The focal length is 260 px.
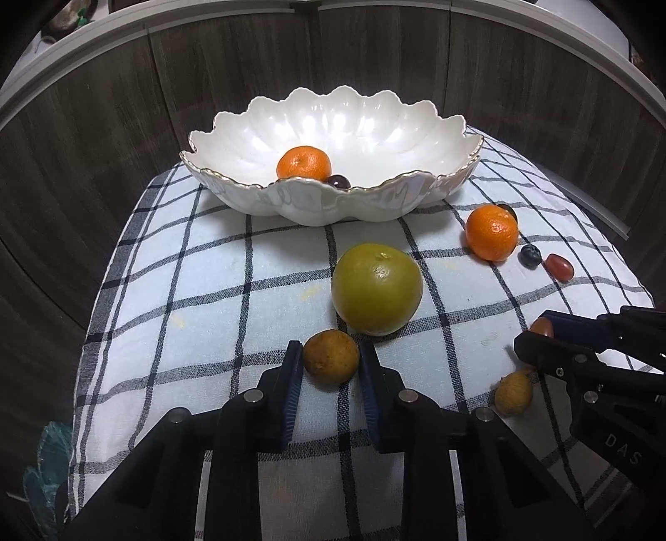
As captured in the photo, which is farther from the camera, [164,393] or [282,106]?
[282,106]

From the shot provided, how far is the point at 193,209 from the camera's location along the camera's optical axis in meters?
0.23

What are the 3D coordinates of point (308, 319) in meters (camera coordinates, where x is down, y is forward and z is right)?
(0.021, 0.149, -0.012)

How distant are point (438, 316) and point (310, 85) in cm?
74.7

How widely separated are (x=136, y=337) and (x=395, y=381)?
0.17 m

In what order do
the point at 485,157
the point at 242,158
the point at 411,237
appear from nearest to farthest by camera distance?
the point at 411,237
the point at 242,158
the point at 485,157

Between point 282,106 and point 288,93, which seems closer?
point 282,106

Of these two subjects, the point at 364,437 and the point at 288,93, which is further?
the point at 288,93

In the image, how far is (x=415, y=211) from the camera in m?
0.21

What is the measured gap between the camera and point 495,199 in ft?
0.71

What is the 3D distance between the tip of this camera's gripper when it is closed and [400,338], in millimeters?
41

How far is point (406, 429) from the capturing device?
64 mm

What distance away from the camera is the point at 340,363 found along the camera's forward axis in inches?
4.12

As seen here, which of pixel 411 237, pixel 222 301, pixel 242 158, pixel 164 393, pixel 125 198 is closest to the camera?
pixel 164 393

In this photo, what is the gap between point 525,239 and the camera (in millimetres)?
182

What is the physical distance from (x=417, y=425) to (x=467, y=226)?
157mm

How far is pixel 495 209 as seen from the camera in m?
0.16

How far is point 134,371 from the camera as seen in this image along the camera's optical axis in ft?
0.41

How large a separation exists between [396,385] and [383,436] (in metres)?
0.03

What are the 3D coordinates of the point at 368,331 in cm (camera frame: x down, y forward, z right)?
(2.4, 12.2, 1.9)

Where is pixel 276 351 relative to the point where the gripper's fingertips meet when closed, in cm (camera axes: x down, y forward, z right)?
(0.3, 0.6, -2.9)

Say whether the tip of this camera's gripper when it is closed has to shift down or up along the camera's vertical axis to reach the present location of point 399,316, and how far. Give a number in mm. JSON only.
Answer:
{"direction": "up", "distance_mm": 19}

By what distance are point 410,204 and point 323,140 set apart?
0.21 metres

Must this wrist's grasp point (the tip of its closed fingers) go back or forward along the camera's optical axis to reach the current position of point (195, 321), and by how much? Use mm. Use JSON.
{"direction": "forward", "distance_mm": 19}

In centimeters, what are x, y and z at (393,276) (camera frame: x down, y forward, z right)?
(-0.3, 11.4, 2.9)

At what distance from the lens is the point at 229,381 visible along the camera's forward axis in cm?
12.5

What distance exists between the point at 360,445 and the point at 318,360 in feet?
0.16
